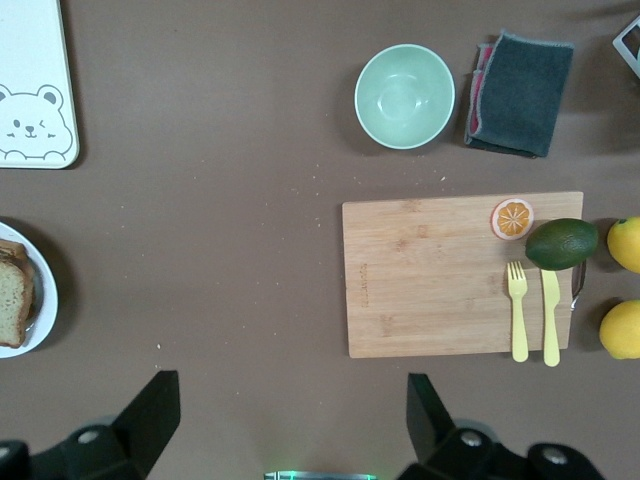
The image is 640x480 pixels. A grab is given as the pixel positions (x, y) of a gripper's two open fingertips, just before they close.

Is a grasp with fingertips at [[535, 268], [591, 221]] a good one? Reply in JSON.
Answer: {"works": true}

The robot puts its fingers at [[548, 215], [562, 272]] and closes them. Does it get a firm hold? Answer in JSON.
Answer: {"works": true}

